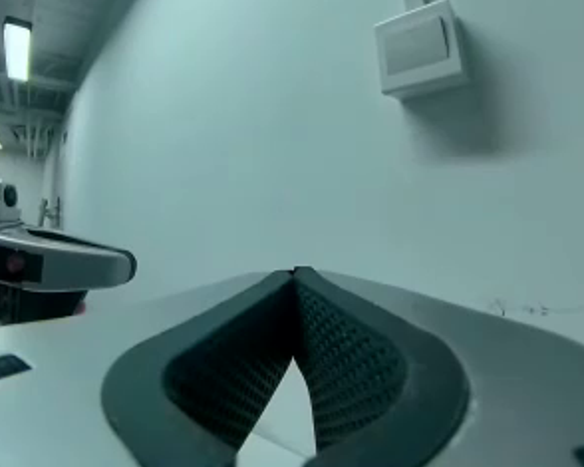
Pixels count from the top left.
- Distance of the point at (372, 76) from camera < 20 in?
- yes
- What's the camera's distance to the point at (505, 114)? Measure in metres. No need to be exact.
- approximately 0.24 m
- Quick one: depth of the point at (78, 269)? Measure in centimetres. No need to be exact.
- approximately 19 cm
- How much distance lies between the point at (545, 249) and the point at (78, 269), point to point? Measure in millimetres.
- approximately 376 mm
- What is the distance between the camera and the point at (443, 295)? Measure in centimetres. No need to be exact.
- approximately 31 cm
